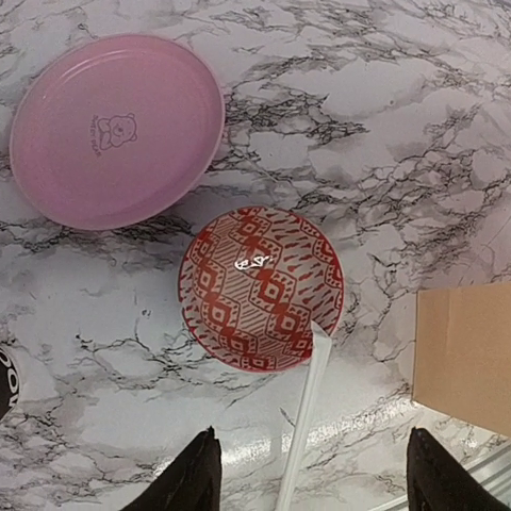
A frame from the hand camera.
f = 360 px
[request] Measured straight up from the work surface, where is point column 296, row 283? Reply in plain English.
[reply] Relative to the work surface, the height of point column 296, row 283 is 1.8cm.
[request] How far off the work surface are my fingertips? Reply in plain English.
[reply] The tool tip's height over the work surface is 20.6cm.
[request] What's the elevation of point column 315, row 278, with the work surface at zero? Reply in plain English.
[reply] Measured up from the work surface, point column 315, row 278 is at 3.1cm.
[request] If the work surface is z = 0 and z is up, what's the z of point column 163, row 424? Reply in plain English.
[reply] Relative to the work surface, the height of point column 163, row 424 is 0.0cm.
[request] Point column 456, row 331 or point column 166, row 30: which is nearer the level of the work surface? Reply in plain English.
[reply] The one that's lower is point column 166, row 30.
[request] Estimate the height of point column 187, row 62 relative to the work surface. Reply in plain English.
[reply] Measured up from the work surface, point column 187, row 62 is at 1.9cm.
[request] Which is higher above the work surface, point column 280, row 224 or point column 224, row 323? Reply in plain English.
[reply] The one that's higher is point column 280, row 224.
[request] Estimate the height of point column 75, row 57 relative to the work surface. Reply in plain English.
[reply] Point column 75, row 57 is 2.2cm above the work surface.
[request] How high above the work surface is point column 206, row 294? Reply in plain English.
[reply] Relative to the work surface, the height of point column 206, row 294 is 2.0cm.
